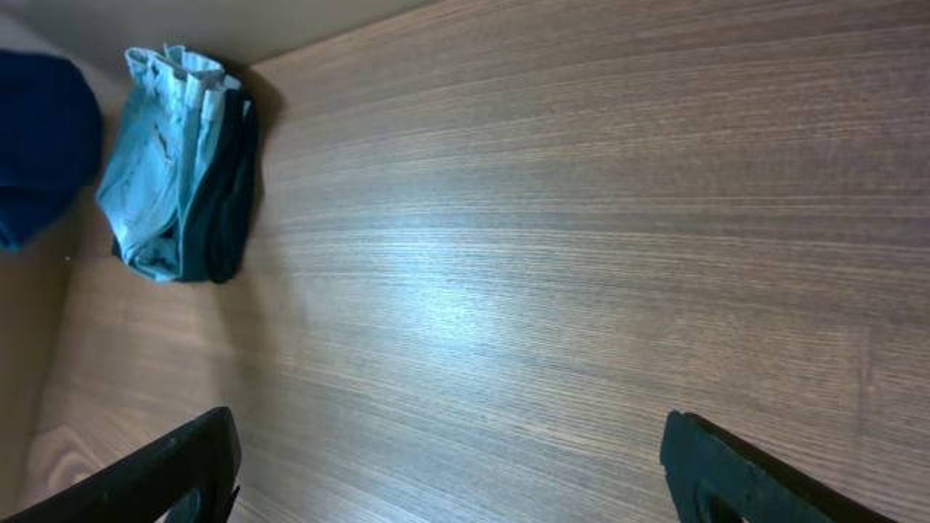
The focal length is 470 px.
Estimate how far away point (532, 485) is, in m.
0.323
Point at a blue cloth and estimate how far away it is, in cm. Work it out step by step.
Pixel: (172, 109)
Edges: (124, 261), (188, 51)
Span in the image = sqrt((188 - 124)^2 + (261 - 51)^2) = 220 px
True span ≈ 27.3 cm
Depth = focal length * true span / span in the image = 470 * 27.3 / 220 = 58.3 cm
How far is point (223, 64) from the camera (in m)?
0.635
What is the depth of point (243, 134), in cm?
57.0
